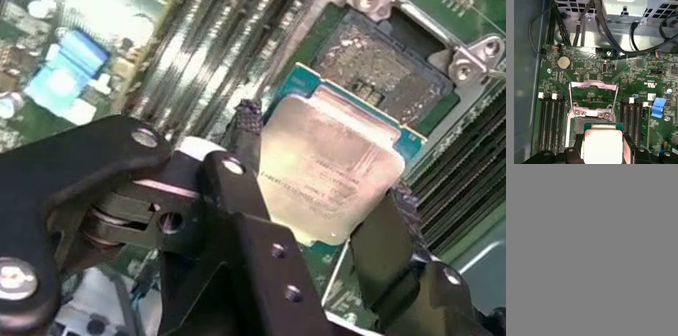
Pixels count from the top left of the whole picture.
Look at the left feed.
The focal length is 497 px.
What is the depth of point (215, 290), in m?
0.090
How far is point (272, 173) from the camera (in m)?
0.145
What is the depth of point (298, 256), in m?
0.088
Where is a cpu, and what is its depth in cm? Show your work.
Location: (338, 155)
Endpoints: (261, 128), (379, 199)
Span in pixels = sqrt((379 - 261)^2 + (199 - 128)^2) = 138 px
Real span: about 4.2 cm
Depth = focal length * real span / span in pixels = 497 * 4.2 / 138 = 15.1 cm
